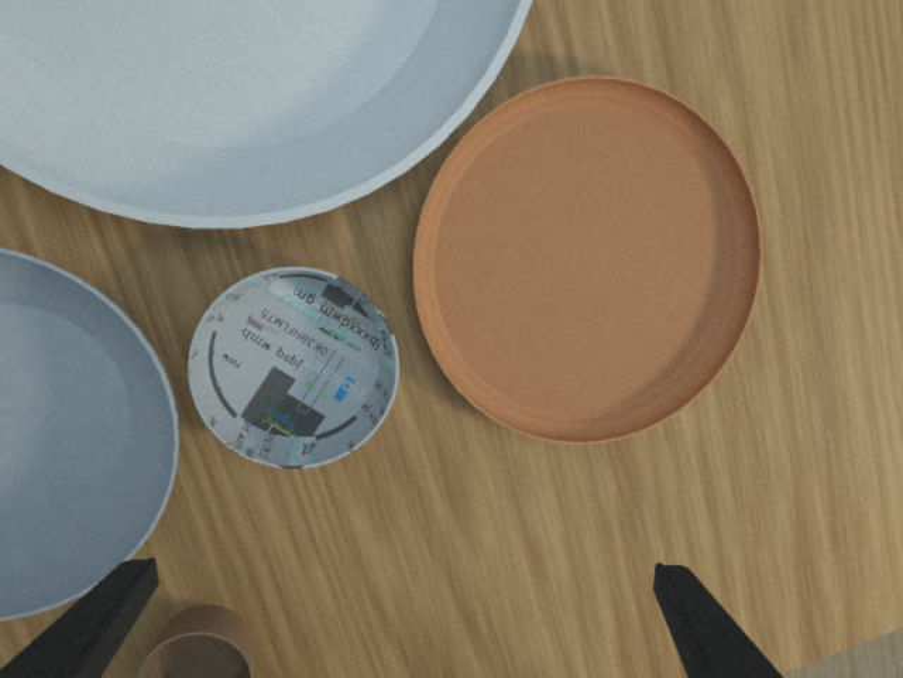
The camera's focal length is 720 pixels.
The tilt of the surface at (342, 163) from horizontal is 35 deg.
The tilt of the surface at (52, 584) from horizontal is 63 deg.
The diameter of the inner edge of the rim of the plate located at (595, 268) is 14.1cm.
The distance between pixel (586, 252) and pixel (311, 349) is 11.6cm.
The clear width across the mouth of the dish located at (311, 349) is 7.1cm.
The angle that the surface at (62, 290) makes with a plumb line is 40 deg.
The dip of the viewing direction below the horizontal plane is 76 deg.
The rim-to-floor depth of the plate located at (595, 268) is 1.2cm.
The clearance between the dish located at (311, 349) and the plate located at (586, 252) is 1.2cm.
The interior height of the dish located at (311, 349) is 2.1cm.
